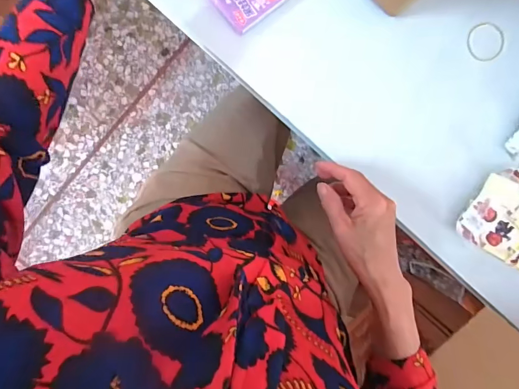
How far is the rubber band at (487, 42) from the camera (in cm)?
44.0
